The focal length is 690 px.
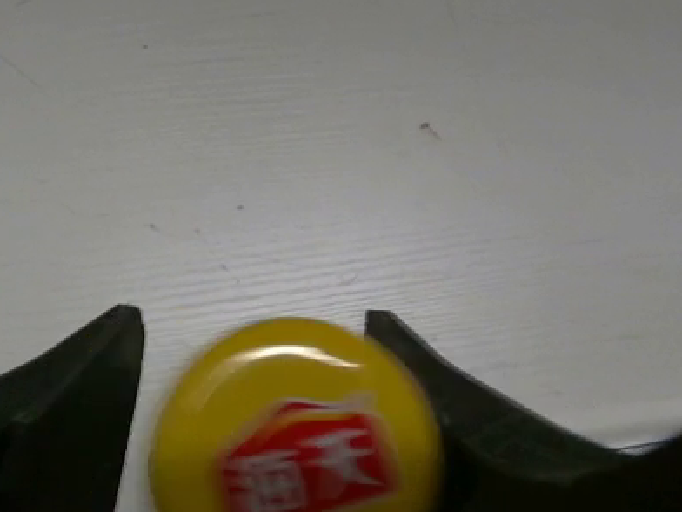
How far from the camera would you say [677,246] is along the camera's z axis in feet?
0.987

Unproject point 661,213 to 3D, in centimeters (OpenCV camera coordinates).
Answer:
(13.6, -1.8, 30.5)

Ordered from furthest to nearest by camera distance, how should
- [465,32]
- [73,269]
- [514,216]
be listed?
1. [465,32]
2. [514,216]
3. [73,269]

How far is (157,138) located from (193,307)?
77 mm

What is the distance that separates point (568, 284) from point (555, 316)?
0.048ft

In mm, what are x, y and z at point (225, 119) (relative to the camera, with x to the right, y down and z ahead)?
(-51, -60, 297)

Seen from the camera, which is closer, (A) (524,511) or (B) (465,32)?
(A) (524,511)

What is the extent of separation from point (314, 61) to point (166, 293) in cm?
12.5

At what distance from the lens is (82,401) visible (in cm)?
9.6

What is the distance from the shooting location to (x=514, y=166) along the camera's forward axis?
304 millimetres

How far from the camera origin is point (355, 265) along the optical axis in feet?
0.929

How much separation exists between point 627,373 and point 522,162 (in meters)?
0.096

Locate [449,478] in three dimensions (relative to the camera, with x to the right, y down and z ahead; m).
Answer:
(0.010, 0.020, 0.063)

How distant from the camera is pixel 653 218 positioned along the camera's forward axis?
0.995 ft

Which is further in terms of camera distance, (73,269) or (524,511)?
(73,269)

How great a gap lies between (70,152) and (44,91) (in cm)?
3.3

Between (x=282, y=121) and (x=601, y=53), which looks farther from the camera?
(x=601, y=53)

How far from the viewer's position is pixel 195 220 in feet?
0.925

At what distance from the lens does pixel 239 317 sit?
27.2cm

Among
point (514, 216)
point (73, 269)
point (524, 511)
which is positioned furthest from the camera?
point (514, 216)

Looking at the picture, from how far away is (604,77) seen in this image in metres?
0.323

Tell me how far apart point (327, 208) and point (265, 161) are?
3.4cm

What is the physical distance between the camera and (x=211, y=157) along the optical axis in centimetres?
29.1
